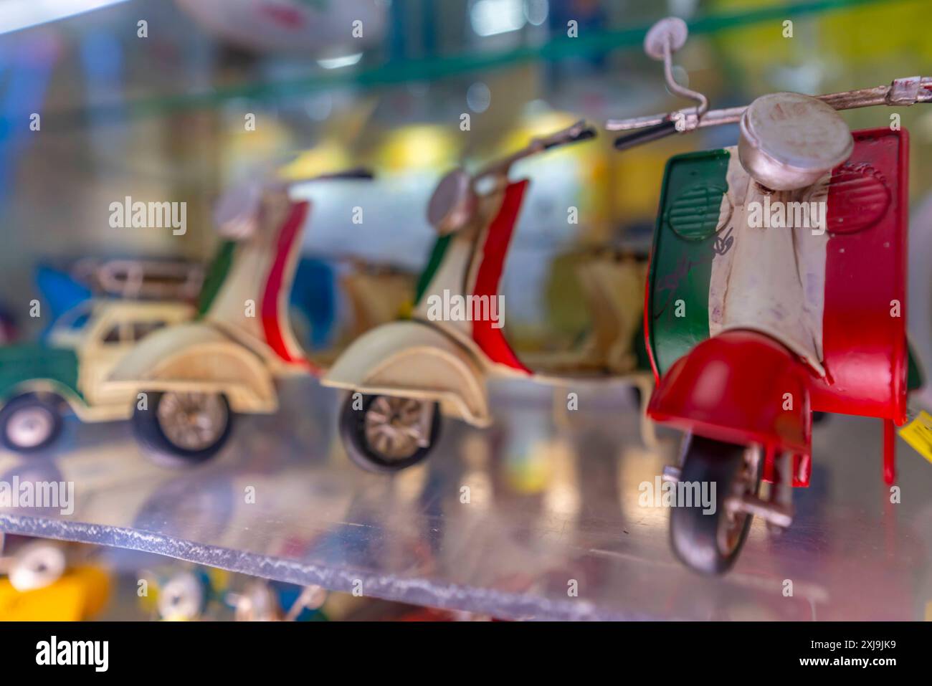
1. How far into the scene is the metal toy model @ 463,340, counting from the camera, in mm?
143 mm
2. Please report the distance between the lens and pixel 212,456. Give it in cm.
15.8 cm
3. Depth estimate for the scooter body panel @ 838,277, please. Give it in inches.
4.1 in
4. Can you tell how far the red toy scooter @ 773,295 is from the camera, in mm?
103 mm
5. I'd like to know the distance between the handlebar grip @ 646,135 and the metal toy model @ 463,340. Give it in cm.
5.2 cm
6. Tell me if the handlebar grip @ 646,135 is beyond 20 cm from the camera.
No
